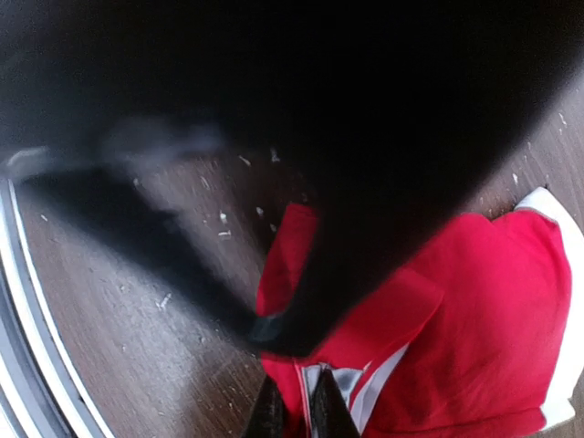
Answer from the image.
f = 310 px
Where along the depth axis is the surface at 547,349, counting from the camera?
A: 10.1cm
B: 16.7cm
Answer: A
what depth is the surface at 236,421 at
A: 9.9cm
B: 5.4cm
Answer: A
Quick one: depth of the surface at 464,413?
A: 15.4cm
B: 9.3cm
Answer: B
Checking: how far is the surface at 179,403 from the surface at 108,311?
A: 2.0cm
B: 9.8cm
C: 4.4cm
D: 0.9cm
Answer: C
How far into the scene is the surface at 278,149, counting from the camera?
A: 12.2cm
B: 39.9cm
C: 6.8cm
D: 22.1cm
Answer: A
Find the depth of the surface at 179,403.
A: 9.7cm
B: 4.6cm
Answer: A
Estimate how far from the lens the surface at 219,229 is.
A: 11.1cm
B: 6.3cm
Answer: A
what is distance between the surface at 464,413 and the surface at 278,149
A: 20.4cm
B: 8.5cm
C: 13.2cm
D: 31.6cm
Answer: C
